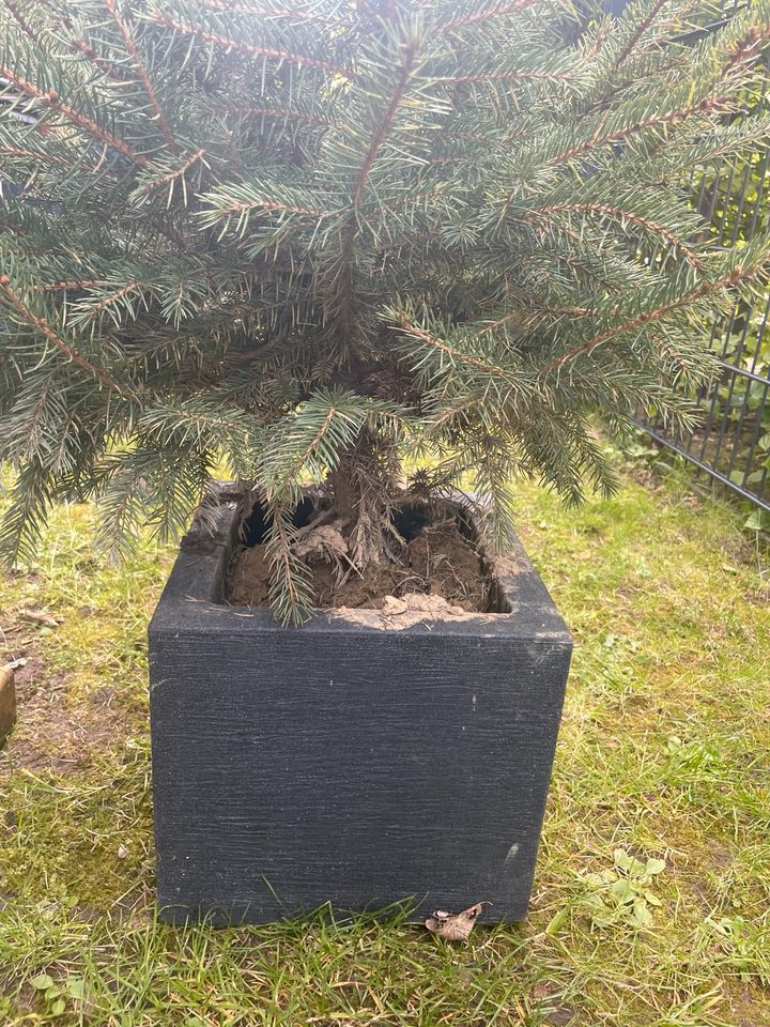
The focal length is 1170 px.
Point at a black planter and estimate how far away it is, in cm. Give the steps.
Location: (349, 750)
Edge pixels: (153, 744), (551, 756)
Apparent size = √((551 - 153)² + (756 - 744)²) = 398 px
True size ≈ 38.4 cm
Distance from the camera = focal length × true size / apparent size = 1170 × 38.4 / 398 = 112.9 cm
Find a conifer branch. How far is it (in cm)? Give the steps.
Location: (363, 185)
Edge pixels: (343, 343), (407, 44)
Apparent size = √((407 - 343)² + (343 - 44)²) = 306 px
True size ≈ 23.9 cm
Distance from the camera = focal length × true size / apparent size = 1170 × 23.9 / 306 = 91.4 cm
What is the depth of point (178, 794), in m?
1.131
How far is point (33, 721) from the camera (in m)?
1.521
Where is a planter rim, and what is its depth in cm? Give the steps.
Location: (214, 613)
Edge pixels: (172, 575), (557, 613)
Apparent size = √((557 - 172)² + (613 - 575)²) = 387 px
True size ≈ 37.9 cm
Distance from the camera = focal length × true size / apparent size = 1170 × 37.9 / 387 = 114.6 cm
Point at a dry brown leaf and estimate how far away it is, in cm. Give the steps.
Location: (455, 922)
Edge pixels: (429, 930), (490, 904)
Apparent size = √((490 - 429)² + (930 - 904)²) = 66 px
True size ≈ 6.7 cm
Distance from the camera = focal length × true size / apparent size = 1170 × 6.7 / 66 = 118.8 cm
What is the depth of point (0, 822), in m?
1.321
